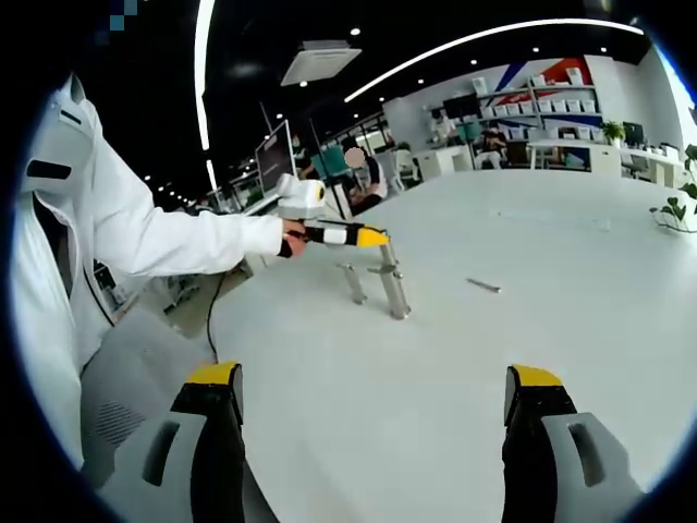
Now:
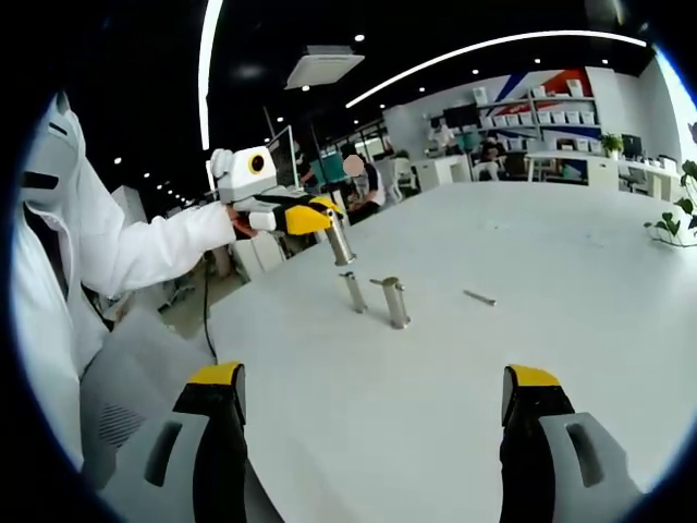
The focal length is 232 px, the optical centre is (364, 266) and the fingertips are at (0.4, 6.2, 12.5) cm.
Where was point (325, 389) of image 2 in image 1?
[323, 384]
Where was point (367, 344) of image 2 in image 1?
[368, 336]
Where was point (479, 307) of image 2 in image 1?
[483, 295]
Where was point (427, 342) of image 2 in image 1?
[428, 333]
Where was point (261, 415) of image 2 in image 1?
[262, 412]
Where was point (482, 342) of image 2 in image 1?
[486, 332]
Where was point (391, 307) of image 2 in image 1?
[390, 297]
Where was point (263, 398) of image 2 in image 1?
[263, 395]
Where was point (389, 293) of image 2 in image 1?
[387, 282]
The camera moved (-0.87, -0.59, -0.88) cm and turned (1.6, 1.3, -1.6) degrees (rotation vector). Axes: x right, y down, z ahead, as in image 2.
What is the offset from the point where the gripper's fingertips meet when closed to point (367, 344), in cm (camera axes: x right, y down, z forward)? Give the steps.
Match in image 1: (368, 336)
Lens distortion: small
With the camera's turn undone = (368, 336) rotated by (-1.6, -1.3, 1.6) degrees = (361, 343)
Disparity in x = 361 − 367 = -6 px, too small to triangulate
Estimated depth ≈ 27.1 cm
Right of the camera ≈ 0.4 cm
Down from the camera ≈ 9.6 cm
Offset = (right, down, depth) − fingertips = (0.4, 9.6, 27.1) − (0.4, 6.2, 12.5) = (0.0, 3.4, 14.6) cm
Would the fingertips close on that exact spot? no
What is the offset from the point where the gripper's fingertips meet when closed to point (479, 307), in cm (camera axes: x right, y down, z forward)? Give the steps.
Match in image 1: (483, 295)
Lens distortion: small
With the camera's turn undone = (483, 295) rotated by (-1.6, -1.3, 1.6) degrees = (476, 304)
Disparity in x = 476 − 479 = -3 px, too small to triangulate
Estimated depth ≈ 26.5 cm
Right of the camera ≈ 14.7 cm
Down from the camera ≈ 5.3 cm
Offset = (right, down, depth) − fingertips = (14.7, 5.3, 26.5) − (0.4, 6.2, 12.5) = (14.3, -0.9, 14.0) cm
Would the fingertips close on that exact spot? no
